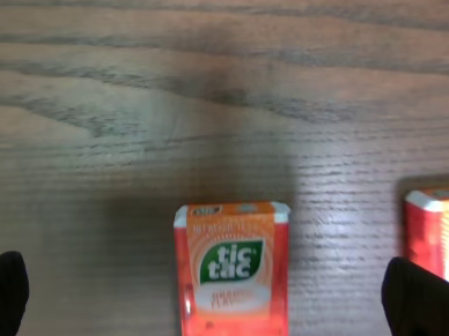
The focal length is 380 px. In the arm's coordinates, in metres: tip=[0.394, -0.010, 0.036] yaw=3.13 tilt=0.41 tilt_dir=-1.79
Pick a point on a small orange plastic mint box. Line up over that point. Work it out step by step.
Small orange plastic mint box: at (229, 233)
Where the gripper would land: (195, 243)
Error right in the picture ≈ 0.011 m
Error up in the picture ≈ 0.003 m
Picture right, in the arm's axes = (cos(yaw), sin(yaw)) = (cos(3.13), sin(3.13)) = (-1.000, 0.012)
Picture up, in the arm's axes = (-sin(yaw), cos(yaw)) = (-0.012, -1.000)
Move = error right × picture right + error up × picture up = 0.011 × (-1.000, 0.012) + 0.003 × (-0.012, -1.000) = (-0.011, -0.003) m
Goal = tip + move = (0.394, -0.010) + (-0.011, -0.003) = (0.383, -0.013) m
Distance to move = √((-0.011)² + (-0.003)²) = 0.011 m
Lined up to begin with (within 0.02 m)? 0.011 < 0.02, so yes
